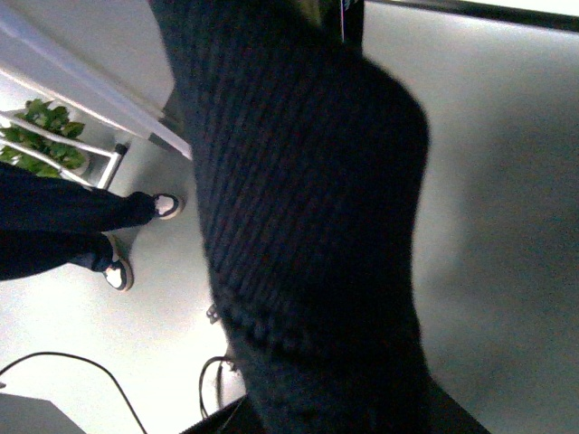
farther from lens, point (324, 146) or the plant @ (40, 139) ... plant @ (40, 139)
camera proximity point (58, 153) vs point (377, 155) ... point (377, 155)
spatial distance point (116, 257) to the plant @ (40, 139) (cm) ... 45
